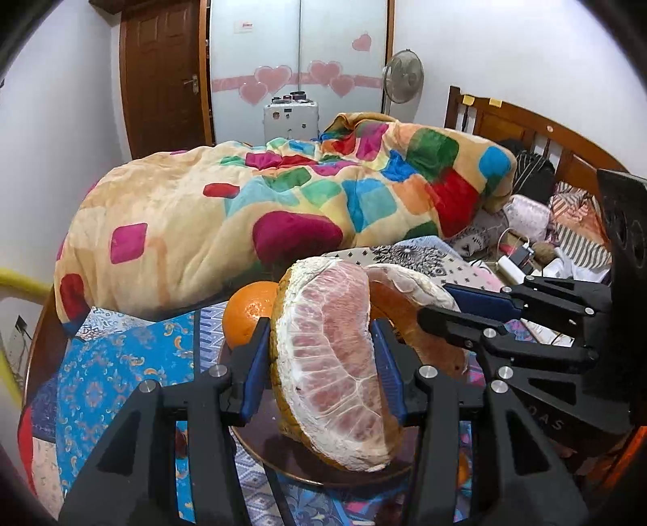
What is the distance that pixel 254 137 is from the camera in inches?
67.49

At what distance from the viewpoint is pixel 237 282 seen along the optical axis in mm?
386

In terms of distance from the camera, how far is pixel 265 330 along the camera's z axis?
10.3 centimetres

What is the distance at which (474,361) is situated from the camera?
0.180 m

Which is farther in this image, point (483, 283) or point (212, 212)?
point (212, 212)

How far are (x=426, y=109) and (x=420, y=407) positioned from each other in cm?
197.6

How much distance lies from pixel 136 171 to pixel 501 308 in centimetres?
77.7

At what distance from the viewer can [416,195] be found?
20.50 inches

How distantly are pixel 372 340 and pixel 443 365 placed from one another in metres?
0.082

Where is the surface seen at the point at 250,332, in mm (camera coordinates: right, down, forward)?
(-48, 47, 152)

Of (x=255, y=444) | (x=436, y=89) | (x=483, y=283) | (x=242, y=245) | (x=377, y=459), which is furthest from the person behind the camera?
(x=436, y=89)

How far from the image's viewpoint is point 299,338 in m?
0.096

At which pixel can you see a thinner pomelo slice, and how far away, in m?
(409, 283), 0.144 m

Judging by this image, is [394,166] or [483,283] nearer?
[483,283]

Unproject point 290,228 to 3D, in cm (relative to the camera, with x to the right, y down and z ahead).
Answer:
(-5.3, -5.0, 37.7)

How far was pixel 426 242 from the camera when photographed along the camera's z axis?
16.87 inches

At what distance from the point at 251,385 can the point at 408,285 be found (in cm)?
10.7

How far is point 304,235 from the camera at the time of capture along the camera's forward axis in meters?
0.387
